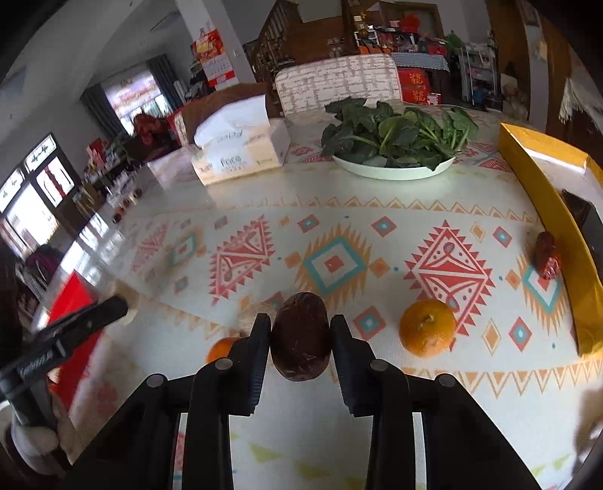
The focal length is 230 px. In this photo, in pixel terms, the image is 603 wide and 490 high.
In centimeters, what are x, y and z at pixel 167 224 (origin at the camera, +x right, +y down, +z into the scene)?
(-20.2, -5.5, 31.5)

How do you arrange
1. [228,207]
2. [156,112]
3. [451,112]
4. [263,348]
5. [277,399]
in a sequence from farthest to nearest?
[156,112]
[228,207]
[451,112]
[277,399]
[263,348]

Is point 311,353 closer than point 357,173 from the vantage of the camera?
Yes

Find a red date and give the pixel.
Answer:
(548, 260)

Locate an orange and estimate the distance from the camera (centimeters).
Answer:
(427, 327), 9.9 centimeters

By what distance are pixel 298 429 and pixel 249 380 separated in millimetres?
71

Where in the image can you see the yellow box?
[546,196]

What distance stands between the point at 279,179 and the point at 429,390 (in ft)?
0.92

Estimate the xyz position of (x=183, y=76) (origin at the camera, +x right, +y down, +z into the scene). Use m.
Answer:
(-3.295, -5.296, 4.452)

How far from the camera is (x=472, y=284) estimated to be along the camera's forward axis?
130mm

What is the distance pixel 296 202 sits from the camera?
0.803ft

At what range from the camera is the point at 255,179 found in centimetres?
31.0

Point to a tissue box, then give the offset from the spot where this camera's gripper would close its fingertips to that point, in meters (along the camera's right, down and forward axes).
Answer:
(241, 156), offset (-0.080, -0.182, 0.167)

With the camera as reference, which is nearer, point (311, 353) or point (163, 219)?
point (311, 353)

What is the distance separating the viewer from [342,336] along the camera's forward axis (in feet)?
0.32

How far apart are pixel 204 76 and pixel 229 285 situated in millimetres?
2948

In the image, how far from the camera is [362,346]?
90mm

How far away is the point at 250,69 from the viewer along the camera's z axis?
1939mm

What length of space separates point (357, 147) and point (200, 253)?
21.0 centimetres

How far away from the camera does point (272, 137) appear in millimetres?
278

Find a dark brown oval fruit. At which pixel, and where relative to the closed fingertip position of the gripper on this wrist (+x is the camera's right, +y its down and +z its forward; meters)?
(300, 335), offset (0.000, 0.002, -0.016)

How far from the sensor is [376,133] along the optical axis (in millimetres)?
216
